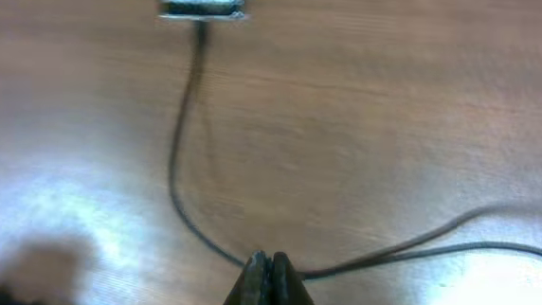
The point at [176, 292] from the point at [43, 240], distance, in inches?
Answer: 5.8 in.
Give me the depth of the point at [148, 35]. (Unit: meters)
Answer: 0.264 m.
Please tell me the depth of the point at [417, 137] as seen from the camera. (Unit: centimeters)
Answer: 22.1 cm.
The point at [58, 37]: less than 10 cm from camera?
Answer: Nope.
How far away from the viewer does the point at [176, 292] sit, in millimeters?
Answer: 270 mm.
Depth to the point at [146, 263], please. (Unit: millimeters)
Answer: 275 mm.
